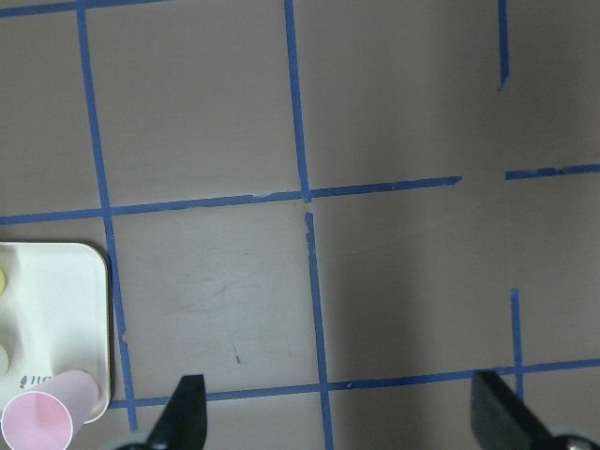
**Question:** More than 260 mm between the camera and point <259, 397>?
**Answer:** Yes.

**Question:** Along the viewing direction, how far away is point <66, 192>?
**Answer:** 514 mm.

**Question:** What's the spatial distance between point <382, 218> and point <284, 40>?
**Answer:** 236 mm.

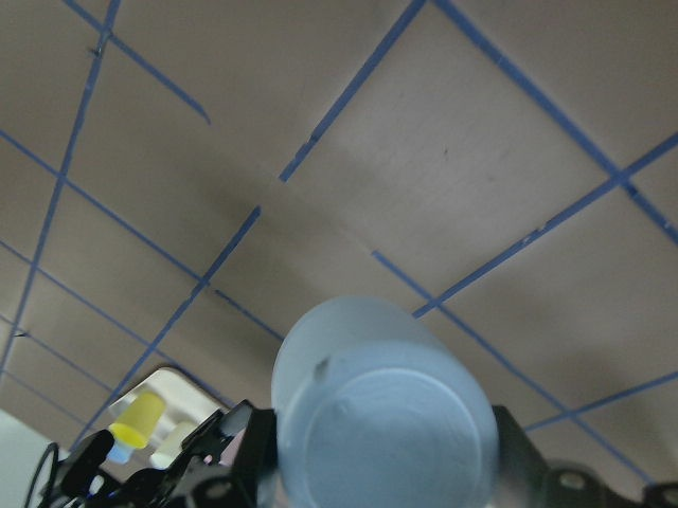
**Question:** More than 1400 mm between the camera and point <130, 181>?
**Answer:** No.

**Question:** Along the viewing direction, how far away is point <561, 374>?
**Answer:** 616 mm.

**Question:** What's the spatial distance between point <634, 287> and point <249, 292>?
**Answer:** 476 mm.

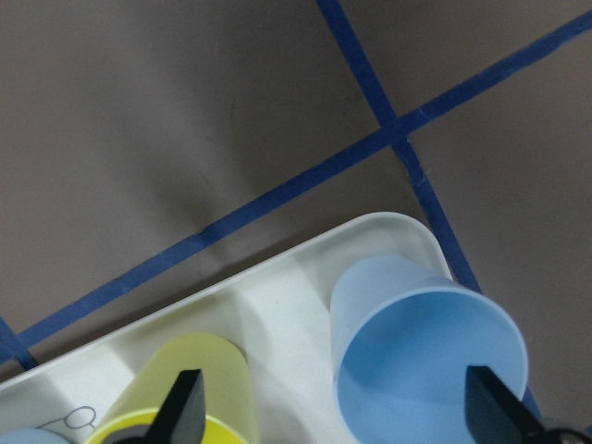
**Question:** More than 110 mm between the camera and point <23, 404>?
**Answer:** Yes.

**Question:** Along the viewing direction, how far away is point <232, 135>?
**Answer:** 222 mm.

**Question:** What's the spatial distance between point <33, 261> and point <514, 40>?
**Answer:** 278 mm.

